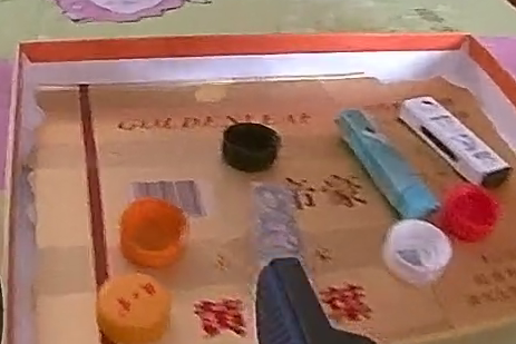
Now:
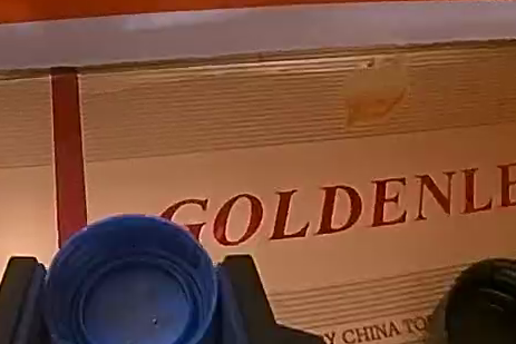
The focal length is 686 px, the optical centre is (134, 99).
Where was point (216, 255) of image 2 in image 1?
[142, 131]
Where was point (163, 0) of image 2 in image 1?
[122, 53]
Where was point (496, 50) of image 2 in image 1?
[270, 81]
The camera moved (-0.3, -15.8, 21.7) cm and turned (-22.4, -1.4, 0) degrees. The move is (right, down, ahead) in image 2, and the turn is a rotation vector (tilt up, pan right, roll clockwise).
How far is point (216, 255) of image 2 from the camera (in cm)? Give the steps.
Match in image 1: (142, 131)
Lens distortion: small
With the camera's turn undone = (142, 131) rotated by (22.4, 1.4, 0) degrees = (160, -147)
Parallax in y = -147 - 255 = -402 px
Pixels from centre = -147 - 99 = -246 px
Depth = (focal length * move down - pixels from centre * move ahead) / parallax = (686 * (-15.8) - (-246) * 21.7) / (-402) = (-10838.8 - (-5338.2)) / (-402) = -5500.6 / (-402) = 13.7 cm
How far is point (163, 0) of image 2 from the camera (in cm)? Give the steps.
Match in image 1: (122, 53)
Lens distortion: small
With the camera's turn undone = (122, 53) rotated by (22.4, 1.4, 0) degrees = (139, -239)
Parallax in y = -239 - 0 = -239 px
Pixels from centre = -239 - 99 = -338 px
Depth = (focal length * move down - pixels from centre * move ahead) / parallax = (686 * (-15.8) - (-338) * 21.7) / (-239) = (-10838.8 - (-7334.6)) / (-239) = -3504.2 / (-239) = 14.7 cm
